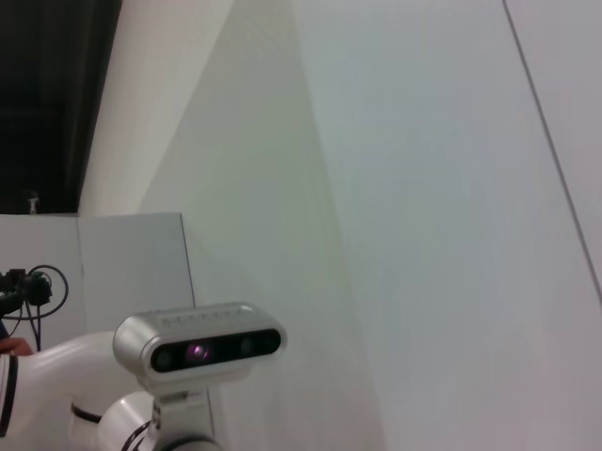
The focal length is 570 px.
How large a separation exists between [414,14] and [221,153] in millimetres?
1050

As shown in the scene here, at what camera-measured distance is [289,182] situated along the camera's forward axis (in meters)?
1.27

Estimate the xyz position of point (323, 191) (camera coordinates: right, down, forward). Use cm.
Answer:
(3.1, -7.1, 111.9)

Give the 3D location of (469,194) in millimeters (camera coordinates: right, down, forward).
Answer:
(195, -40, 687)

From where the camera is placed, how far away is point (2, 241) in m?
2.36

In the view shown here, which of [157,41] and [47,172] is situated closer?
[157,41]

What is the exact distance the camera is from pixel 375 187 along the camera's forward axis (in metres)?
0.89

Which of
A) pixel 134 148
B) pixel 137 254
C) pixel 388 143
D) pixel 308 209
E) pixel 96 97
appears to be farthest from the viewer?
pixel 96 97

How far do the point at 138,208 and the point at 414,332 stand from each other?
8.270 ft

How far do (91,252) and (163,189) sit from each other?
0.41 metres

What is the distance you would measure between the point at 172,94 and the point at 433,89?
1.76 meters

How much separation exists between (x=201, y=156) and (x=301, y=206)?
0.84m

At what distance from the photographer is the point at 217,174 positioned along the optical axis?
70.43 inches

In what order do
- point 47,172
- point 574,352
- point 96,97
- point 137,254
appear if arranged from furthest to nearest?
point 47,172
point 96,97
point 137,254
point 574,352

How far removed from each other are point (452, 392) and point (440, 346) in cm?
5.8

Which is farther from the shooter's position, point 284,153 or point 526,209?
point 284,153

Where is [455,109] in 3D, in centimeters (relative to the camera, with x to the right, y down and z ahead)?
(18.4, -14.6, 71.0)

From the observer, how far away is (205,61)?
1870 millimetres

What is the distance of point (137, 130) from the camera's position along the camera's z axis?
307.2 cm

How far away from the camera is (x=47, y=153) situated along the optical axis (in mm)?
5699

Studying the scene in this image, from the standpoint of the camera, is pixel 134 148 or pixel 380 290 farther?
pixel 134 148

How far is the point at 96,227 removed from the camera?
2.51 meters

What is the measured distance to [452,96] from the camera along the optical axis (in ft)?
2.34
